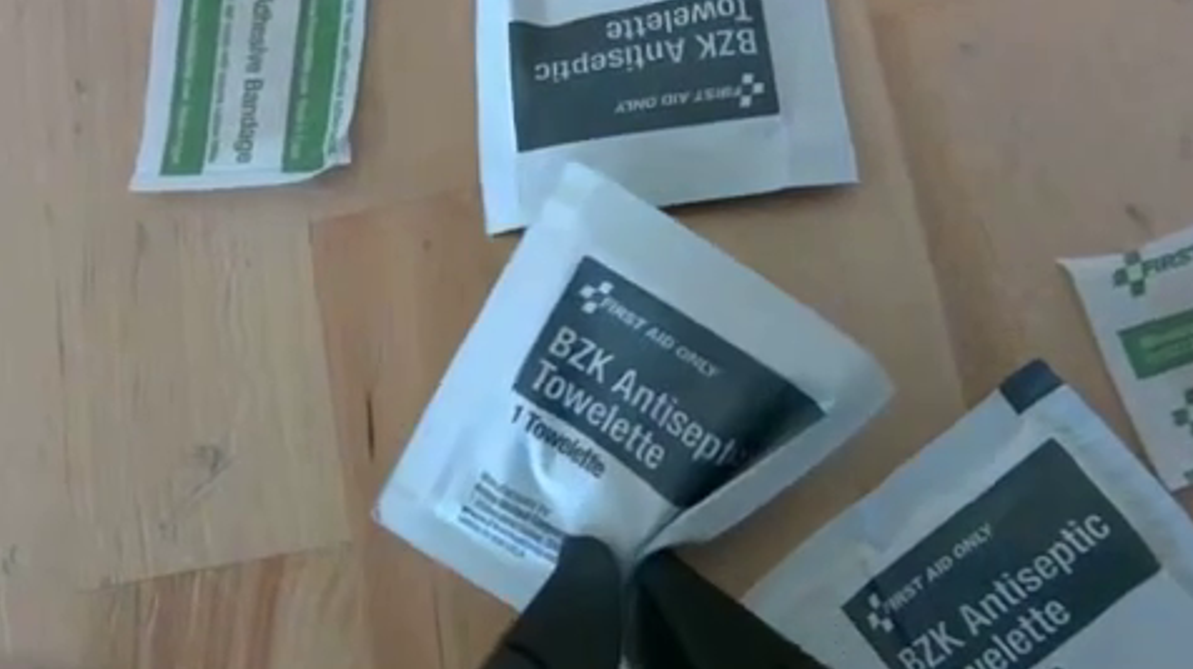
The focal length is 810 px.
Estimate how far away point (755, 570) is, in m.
0.108
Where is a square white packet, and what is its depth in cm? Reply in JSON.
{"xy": [657, 81], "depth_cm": 11.6}
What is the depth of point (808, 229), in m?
0.112
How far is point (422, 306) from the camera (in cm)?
11.7
